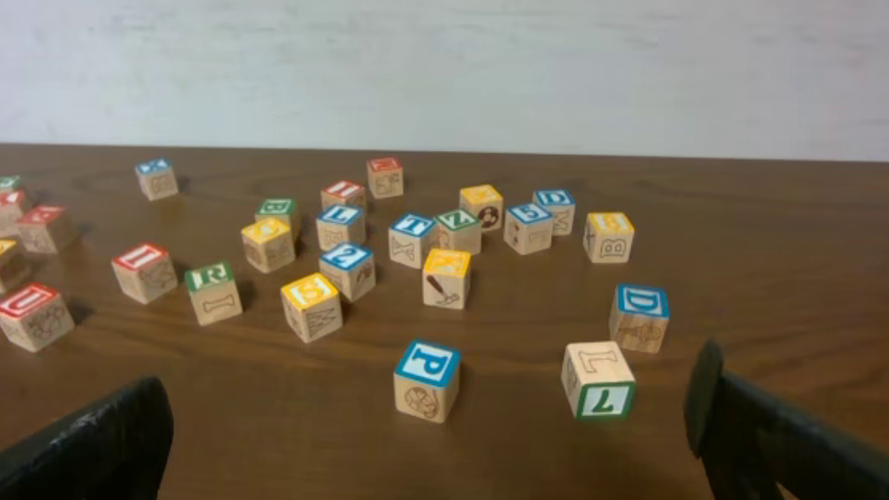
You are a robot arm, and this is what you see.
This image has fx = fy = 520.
Input: Suppose a calibration error shifted a marker from the yellow-faced cube seen at [309, 295] to the yellow-topped cube seen at [448, 263]. In which direction is the shift, left or right?
Output: Right
Input: If you push the yellow-faced cube seen at [309, 295] toward the centre of the photo, on which side of it are you, left or right?
Output: Left
